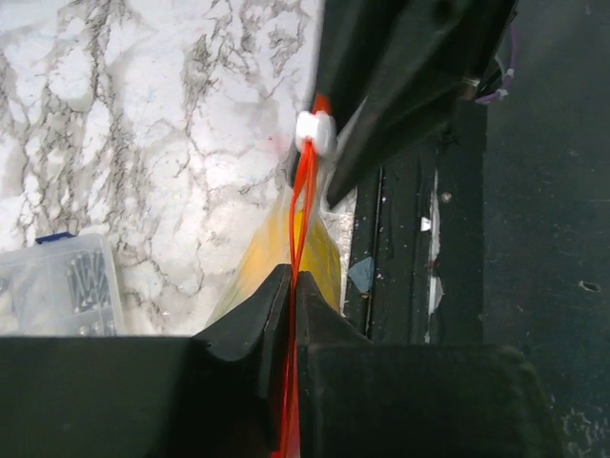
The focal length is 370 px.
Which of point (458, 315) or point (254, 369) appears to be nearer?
point (254, 369)

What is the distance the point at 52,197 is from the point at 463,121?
47.2 centimetres

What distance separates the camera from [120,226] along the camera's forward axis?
375 millimetres

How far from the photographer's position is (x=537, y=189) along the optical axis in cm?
45.5

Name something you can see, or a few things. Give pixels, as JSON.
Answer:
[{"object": "zipper", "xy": [301, 205]}]

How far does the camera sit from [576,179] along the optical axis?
467 mm

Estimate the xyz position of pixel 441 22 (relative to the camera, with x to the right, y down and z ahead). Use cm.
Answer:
(4.6, -7.2, 12.6)

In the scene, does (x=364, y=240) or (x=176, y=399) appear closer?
(x=176, y=399)

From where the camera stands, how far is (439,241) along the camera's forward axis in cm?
41.9

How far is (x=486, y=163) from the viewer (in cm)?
45.3

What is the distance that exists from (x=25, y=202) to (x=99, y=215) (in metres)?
0.072

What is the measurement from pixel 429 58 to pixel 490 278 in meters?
0.347

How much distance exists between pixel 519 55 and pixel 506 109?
0.092 meters

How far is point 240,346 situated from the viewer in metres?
0.074

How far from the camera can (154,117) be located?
40.9 cm

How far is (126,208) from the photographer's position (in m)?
0.380

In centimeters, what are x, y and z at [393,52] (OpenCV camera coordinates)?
(3.1, -6.6, 13.5)

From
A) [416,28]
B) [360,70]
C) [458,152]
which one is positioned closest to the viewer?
[416,28]
